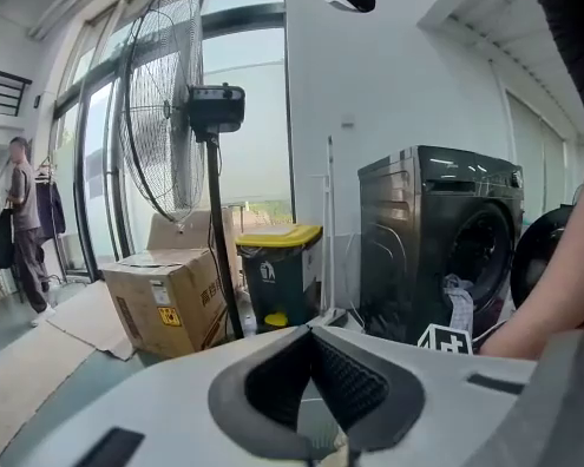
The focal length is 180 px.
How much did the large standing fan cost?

I can't tell what the fan cost from this photo.

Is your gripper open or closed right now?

My gripper looks partly open, with a gap between its two black fingers.

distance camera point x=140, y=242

1522 mm

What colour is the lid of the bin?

The bin's lid is yellow.

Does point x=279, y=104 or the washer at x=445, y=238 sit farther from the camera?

Point x=279, y=104

